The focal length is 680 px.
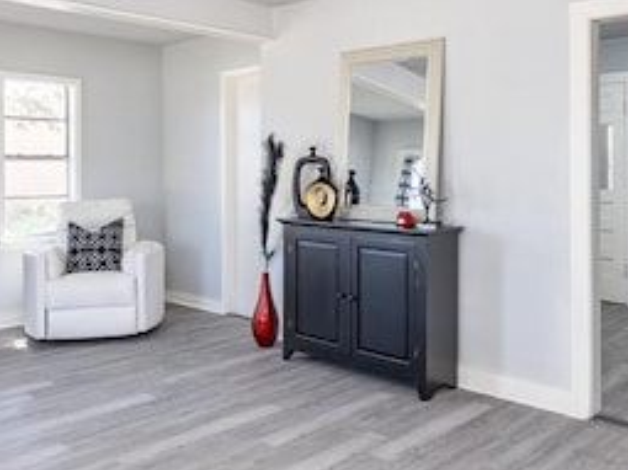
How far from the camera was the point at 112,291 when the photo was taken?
5.18 meters

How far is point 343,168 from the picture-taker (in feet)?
15.6

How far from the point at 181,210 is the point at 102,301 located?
1.70 m

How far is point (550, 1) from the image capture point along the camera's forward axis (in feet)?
12.0

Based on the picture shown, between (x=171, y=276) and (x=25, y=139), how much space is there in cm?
191

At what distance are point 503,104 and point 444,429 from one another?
1.82 metres

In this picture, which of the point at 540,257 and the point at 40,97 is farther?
the point at 40,97

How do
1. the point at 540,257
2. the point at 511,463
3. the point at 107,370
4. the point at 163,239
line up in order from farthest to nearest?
the point at 163,239 > the point at 107,370 > the point at 540,257 > the point at 511,463

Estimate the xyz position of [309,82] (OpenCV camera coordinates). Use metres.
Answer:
(-0.03, -1.14, 4.95)

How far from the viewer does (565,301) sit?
12.3 feet

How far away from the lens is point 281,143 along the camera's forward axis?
5208mm

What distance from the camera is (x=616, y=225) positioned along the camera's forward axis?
6451 mm

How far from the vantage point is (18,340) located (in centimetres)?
533

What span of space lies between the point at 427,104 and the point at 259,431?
7.10 feet

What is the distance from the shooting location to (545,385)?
12.7 ft

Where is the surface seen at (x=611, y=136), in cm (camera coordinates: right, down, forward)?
(281, -95, 639)

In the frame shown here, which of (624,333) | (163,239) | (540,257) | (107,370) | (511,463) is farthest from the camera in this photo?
(163,239)

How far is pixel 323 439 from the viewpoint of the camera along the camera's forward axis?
11.3 feet

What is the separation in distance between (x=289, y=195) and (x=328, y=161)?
565mm

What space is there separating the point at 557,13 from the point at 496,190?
105cm

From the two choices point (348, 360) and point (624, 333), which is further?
point (624, 333)

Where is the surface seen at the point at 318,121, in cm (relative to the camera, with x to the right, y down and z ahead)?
(4, -84, 491)

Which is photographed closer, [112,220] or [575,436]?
[575,436]
